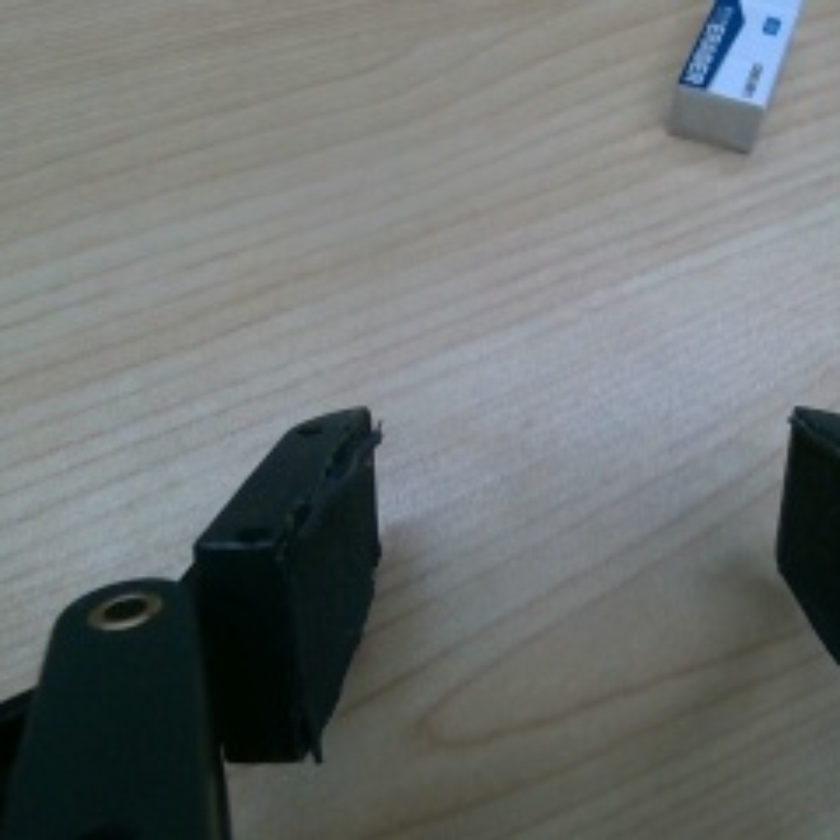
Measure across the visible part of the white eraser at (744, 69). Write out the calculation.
Real size: about 1.7 cm
Endpoints: (691, 52), (774, 80)
Size in pixels = sqrt((774 - 691)^2 + (80 - 52)^2) = 88 px
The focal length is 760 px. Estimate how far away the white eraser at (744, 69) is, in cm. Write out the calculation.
Depth = focal length * real size / size in pixels = 760 * 1.7 / 88 = 14.7 cm
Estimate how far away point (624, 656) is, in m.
0.105
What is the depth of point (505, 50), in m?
0.167
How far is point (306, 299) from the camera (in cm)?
13.3
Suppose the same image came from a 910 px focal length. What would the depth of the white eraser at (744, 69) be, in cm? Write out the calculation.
Depth = focal length * real size / size in pixels = 910 * 1.7 / 88 = 17.6 cm
